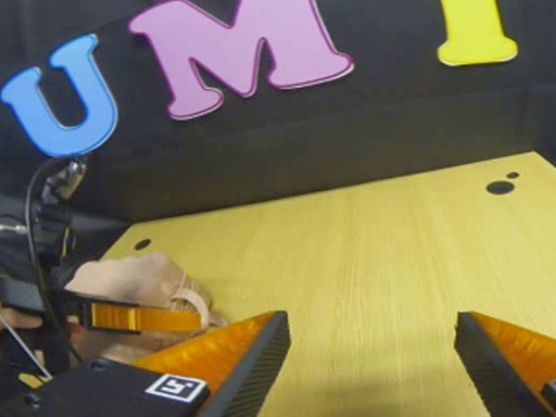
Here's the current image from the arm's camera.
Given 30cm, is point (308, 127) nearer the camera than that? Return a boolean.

false

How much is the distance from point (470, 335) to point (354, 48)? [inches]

Around 21.3in.

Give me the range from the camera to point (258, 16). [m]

0.472m from the camera.

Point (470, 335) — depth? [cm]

I'd estimate 11.3cm.

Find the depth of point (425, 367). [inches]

Point (425, 367) sits about 11.2in away.

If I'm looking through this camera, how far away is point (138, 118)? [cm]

Looks like 63.2cm.

